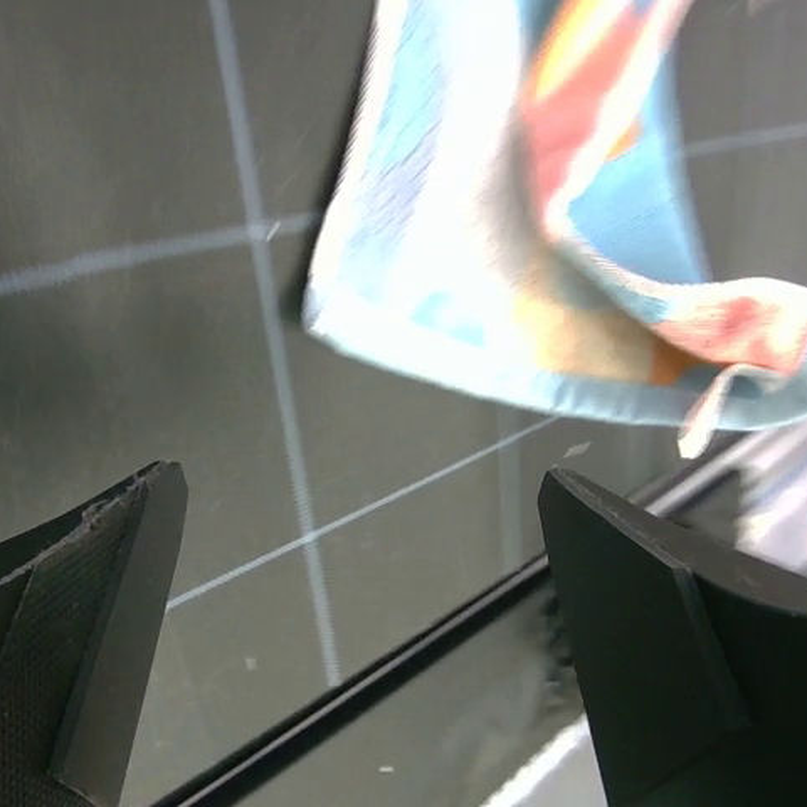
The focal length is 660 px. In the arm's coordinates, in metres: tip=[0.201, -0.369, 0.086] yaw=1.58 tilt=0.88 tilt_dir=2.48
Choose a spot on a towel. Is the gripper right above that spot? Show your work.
Towel: at (506, 256)
Where the gripper would land: (221, 422)
Gap right in the image ~ 0.122 m
Gap up in the image ~ 0.051 m
Image right, in the arm's axes = (cos(yaw), sin(yaw)) = (cos(1.58), sin(1.58)) = (-0.009, 1.000)
Image up, in the arm's axes = (-sin(yaw), cos(yaw)) = (-1.000, -0.009)
Move = gap right * image right + gap up * image up = 0.122 * (-0.009, 1.000) + 0.051 * (-1.000, -0.009) = (-0.052, 0.122) m
Goal = tip + move = (0.201, -0.369) + (-0.052, 0.122) = (0.149, -0.247) m
Distance to move = sqrt((-0.052)**2 + 0.122**2) = 0.133 m
Lined up (within 0.02 m)? 0.133 >= 0.02, so no
